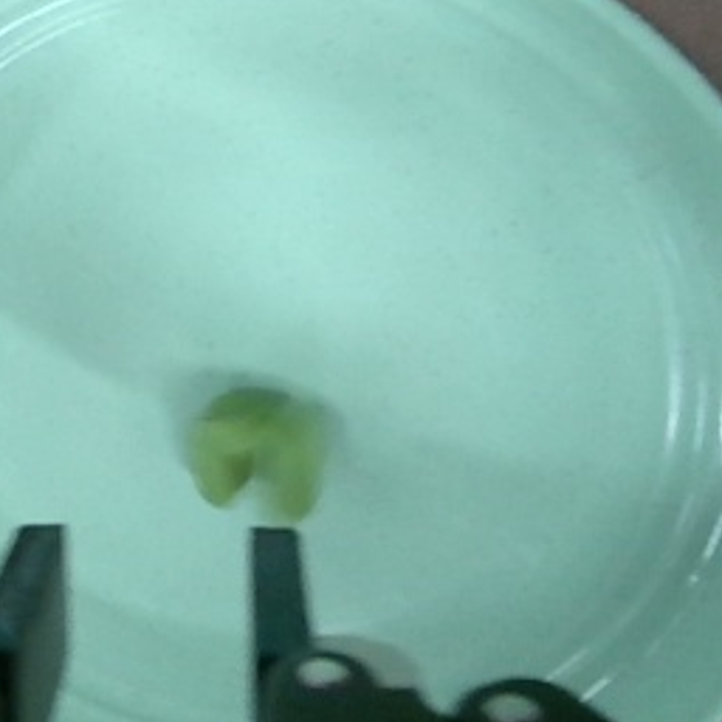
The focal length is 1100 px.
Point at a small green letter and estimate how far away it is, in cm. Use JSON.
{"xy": [258, 447], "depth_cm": 19.9}
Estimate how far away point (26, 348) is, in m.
0.218
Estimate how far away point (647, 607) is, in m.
0.203
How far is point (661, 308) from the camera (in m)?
0.188
